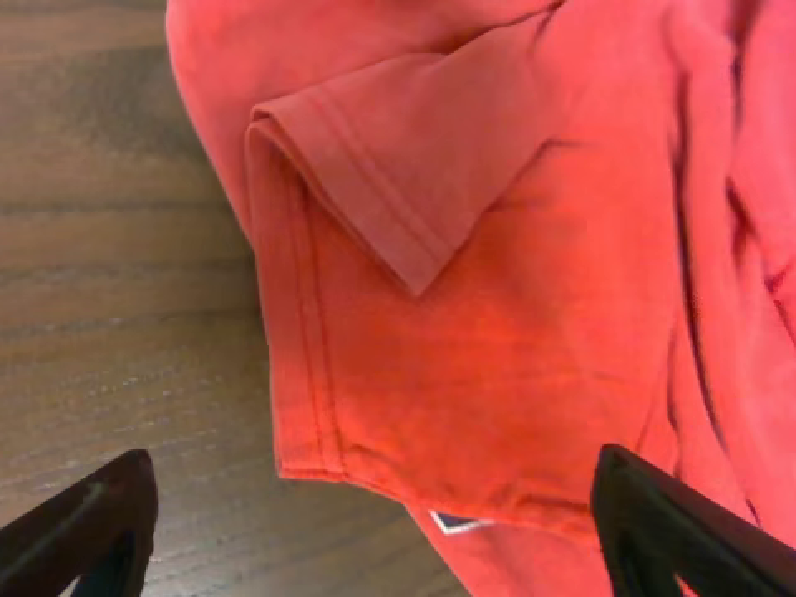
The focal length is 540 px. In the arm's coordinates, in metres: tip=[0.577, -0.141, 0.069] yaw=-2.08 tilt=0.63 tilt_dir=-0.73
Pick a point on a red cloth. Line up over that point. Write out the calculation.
Red cloth: pixel (567, 201)
Spot straight below the gripper: (334, 452)
Offset right in the image ≈ 0.077 m
Offset up in the image ≈ 0.081 m
Image right, in the arm's axes = (cos(yaw), sin(yaw)) = (cos(-2.08), sin(-2.08)) = (-0.487, -0.873)
Image up, in the arm's axes = (-sin(yaw), cos(yaw)) = (0.873, -0.487)
Move = offset right × image right + offset up × image up = 0.077 × (-0.487, -0.873) + 0.081 × (0.873, -0.487) = (0.033, -0.107) m
Goal = tip + move = (0.577, -0.141) + (0.033, -0.107) = (0.610, -0.248) m
Length of the move = √(0.033² + (-0.107)²) = 0.112 m
Lined up before moving (within 0.02 m)? 0.112 ≥ 0.02, so no
